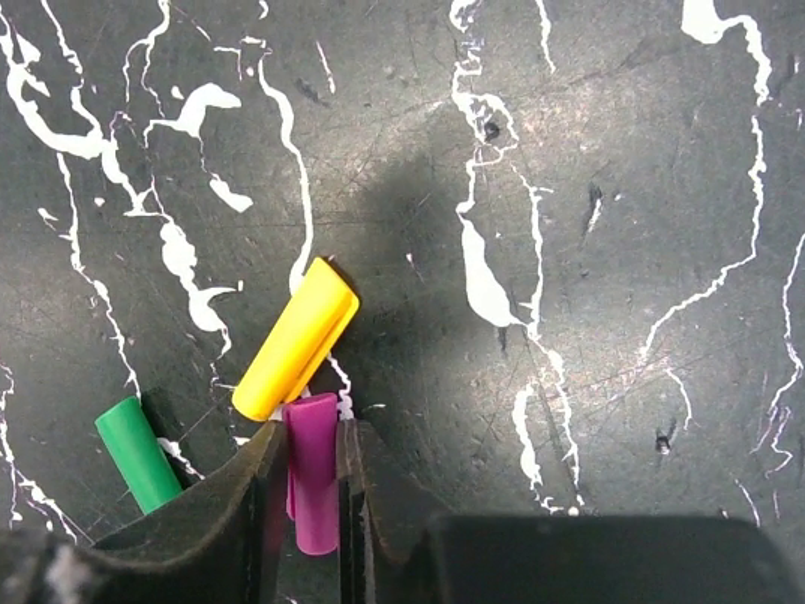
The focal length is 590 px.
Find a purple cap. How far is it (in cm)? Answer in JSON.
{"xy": [311, 418], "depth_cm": 14.1}
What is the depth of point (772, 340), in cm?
13.6
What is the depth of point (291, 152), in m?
0.137
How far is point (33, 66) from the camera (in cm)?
13.8
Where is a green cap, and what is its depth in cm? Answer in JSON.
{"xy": [125, 430], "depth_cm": 14.7}
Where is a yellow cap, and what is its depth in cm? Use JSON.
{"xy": [321, 307], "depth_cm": 13.5}
